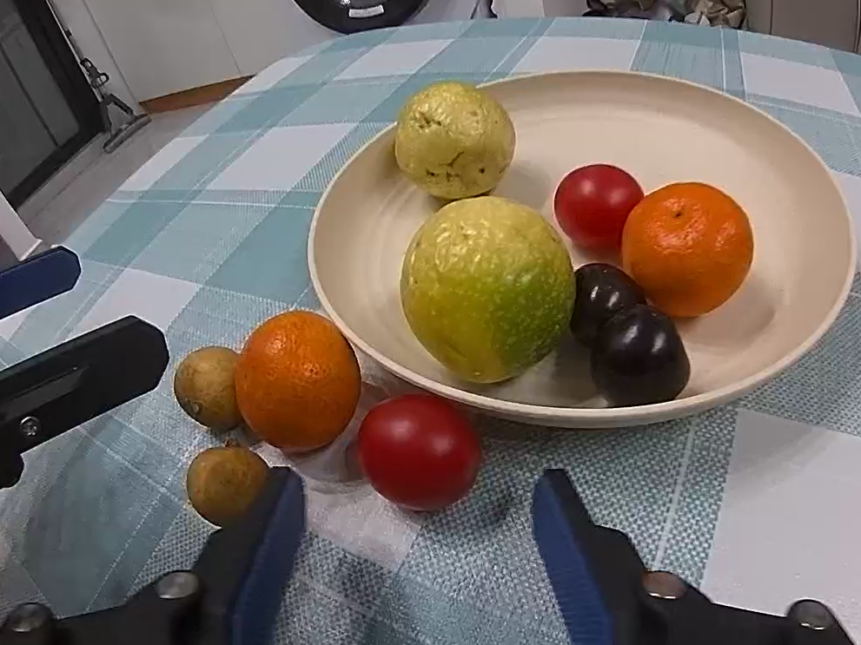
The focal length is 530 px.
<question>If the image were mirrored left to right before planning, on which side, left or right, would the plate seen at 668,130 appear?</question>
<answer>Left.</answer>
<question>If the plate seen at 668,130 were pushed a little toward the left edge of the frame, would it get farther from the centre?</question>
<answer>No.</answer>
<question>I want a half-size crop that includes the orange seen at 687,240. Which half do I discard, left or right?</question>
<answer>Left.</answer>
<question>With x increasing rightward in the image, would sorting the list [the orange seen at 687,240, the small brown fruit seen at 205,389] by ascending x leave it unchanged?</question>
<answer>No.</answer>
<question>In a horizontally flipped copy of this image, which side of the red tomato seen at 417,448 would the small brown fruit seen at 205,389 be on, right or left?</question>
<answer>Right.</answer>
